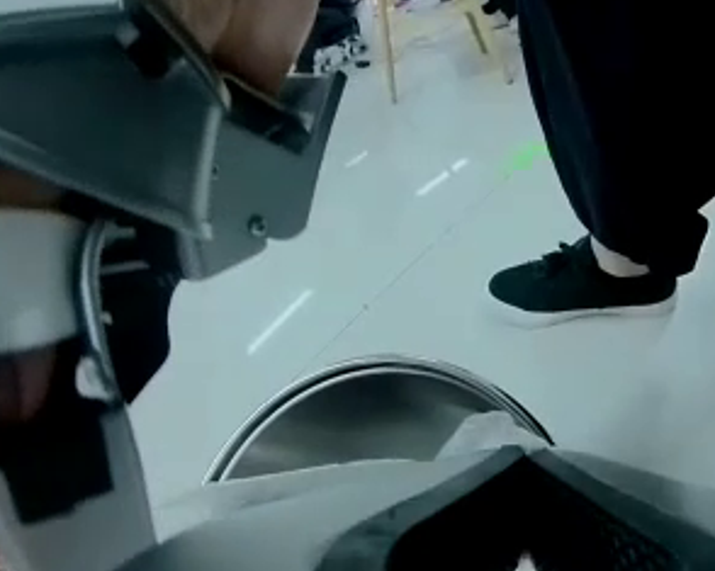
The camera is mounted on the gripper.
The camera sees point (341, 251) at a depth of 88 centimeters.
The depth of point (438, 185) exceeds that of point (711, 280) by 50 centimeters.
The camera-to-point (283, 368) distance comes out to 73 centimeters.
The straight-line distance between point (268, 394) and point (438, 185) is 58 centimeters.
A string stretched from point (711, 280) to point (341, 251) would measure 75 centimeters.
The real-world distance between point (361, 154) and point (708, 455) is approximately 119 centimeters.
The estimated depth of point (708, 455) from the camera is 26 centimeters.
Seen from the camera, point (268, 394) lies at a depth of 71 centimeters.
